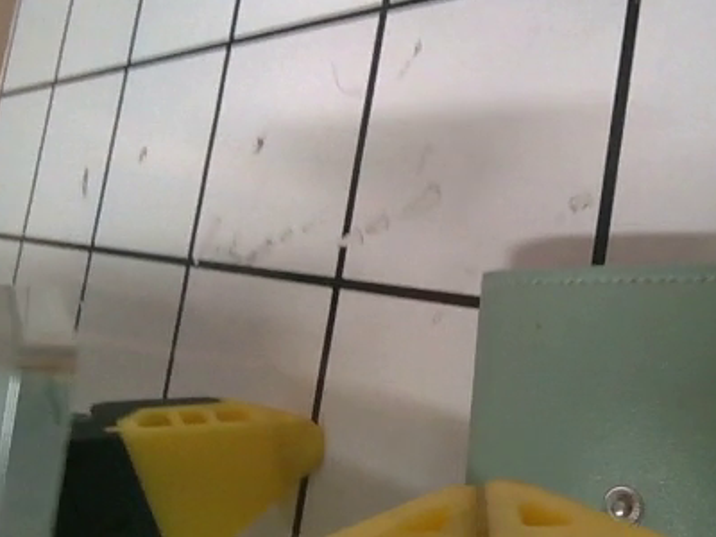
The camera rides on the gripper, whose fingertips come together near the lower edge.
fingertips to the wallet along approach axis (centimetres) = 5.4
